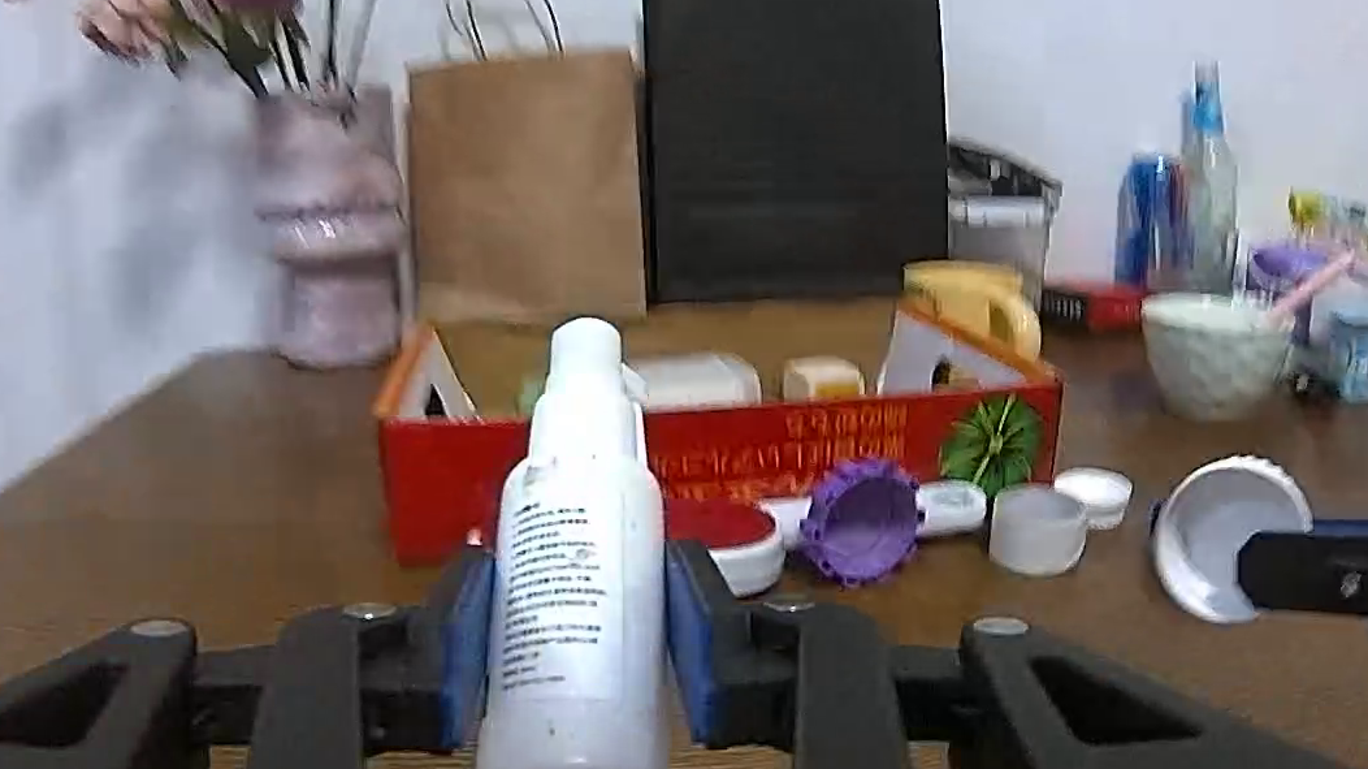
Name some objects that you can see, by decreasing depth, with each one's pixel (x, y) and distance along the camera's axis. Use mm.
- blue can: [1151, 217]; 855 mm
- clear glass bottle: [1211, 171]; 847 mm
- red cardboard box: [1091, 307]; 821 mm
- pink flower vase: [328, 194]; 790 mm
- yellow mug: [987, 299]; 676 mm
- white bowl: [1211, 357]; 552 mm
- red cardboard box: [947, 401]; 435 mm
- purple bottle cap: [861, 523]; 398 mm

